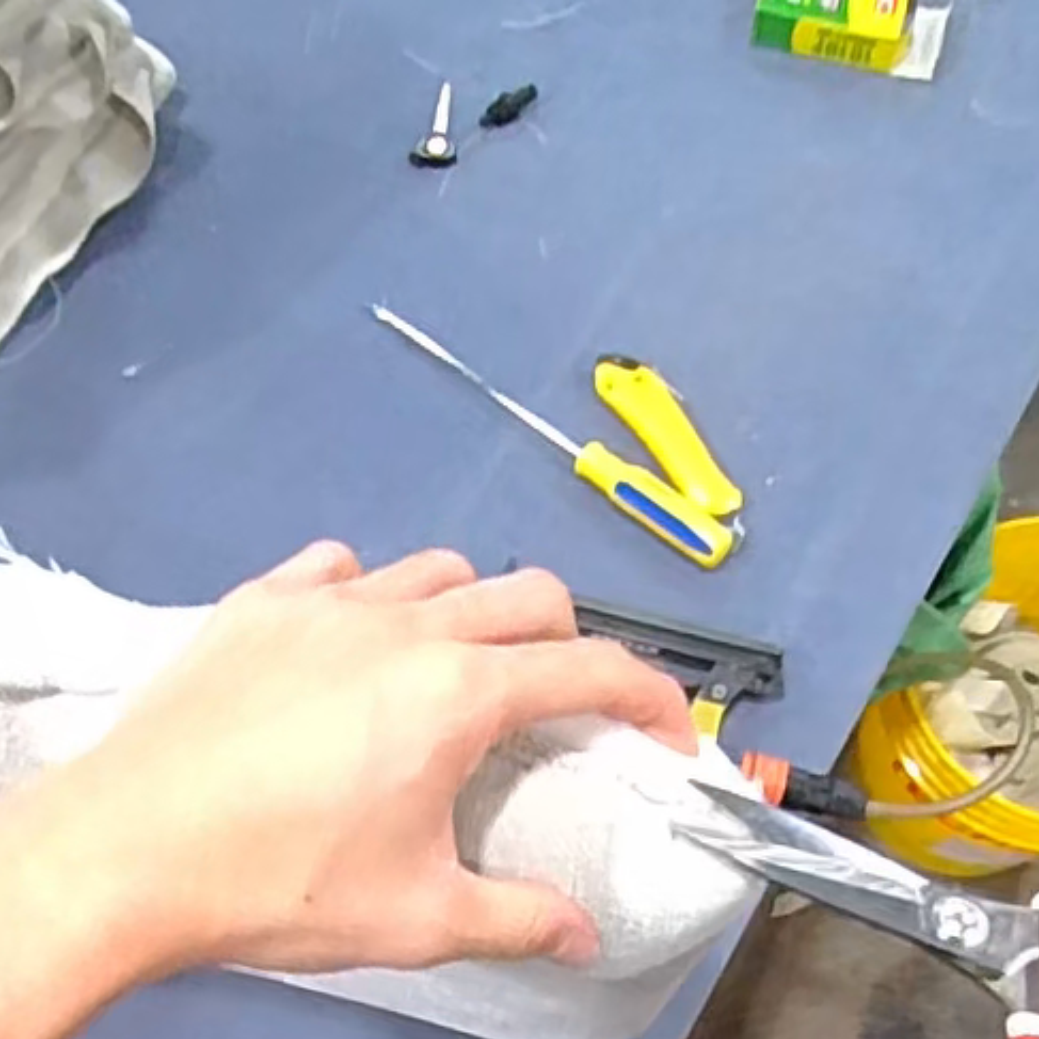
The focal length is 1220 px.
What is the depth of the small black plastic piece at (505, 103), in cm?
91.8
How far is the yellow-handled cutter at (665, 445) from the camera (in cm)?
80.4
